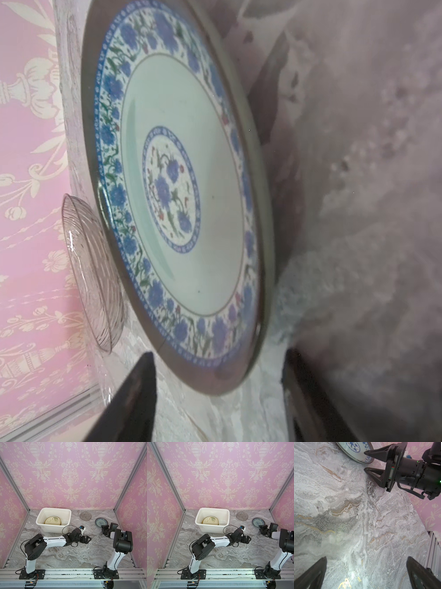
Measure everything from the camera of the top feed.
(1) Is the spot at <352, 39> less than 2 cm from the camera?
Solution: no
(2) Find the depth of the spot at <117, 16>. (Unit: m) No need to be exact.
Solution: Somewhere near 0.11 m.
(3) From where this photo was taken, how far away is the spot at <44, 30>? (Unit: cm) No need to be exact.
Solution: 28 cm from the camera.
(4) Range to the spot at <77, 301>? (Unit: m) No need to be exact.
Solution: The depth is 0.60 m.
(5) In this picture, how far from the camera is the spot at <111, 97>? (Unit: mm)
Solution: Looks like 150 mm.
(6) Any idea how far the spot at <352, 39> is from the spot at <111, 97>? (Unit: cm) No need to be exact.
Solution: Approximately 13 cm.
